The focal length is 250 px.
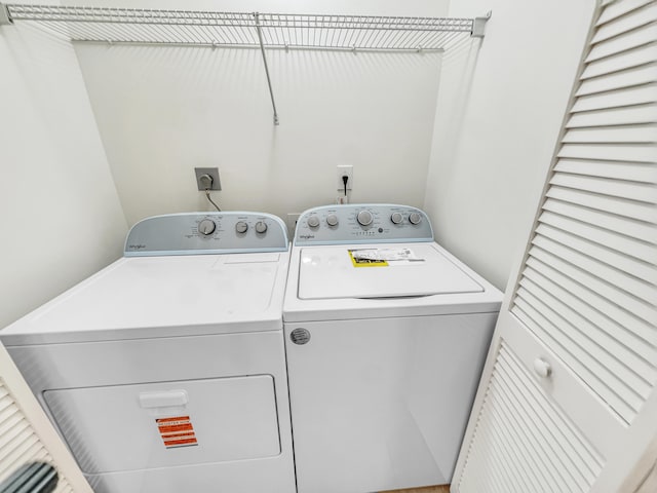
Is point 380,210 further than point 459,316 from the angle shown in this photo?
Yes

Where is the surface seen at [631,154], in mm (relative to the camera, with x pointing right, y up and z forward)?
(548, 166, 452)

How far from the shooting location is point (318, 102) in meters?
1.29

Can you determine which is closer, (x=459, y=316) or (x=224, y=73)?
(x=459, y=316)

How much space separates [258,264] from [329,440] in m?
0.76

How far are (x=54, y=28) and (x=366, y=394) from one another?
6.34 feet

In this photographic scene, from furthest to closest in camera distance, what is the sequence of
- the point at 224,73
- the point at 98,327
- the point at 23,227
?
the point at 224,73 > the point at 23,227 > the point at 98,327

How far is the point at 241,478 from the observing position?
3.26 ft

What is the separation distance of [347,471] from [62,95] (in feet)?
6.63

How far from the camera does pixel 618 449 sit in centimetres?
47

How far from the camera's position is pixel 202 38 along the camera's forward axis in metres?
1.16

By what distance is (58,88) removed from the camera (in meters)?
1.05

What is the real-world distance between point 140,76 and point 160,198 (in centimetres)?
58

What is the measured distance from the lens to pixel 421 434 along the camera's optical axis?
3.30ft

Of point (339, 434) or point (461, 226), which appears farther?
point (461, 226)

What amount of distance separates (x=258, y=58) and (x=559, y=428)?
173 centimetres

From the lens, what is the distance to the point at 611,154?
48 centimetres

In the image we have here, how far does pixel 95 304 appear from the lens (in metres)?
0.81

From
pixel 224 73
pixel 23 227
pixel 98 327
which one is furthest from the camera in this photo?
pixel 224 73

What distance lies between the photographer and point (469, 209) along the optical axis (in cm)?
111

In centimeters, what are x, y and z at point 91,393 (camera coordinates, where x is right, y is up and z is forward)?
(-73, -46, 77)

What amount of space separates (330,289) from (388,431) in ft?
2.10

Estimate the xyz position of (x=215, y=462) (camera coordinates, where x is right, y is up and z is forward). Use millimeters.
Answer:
(-433, -824, 953)
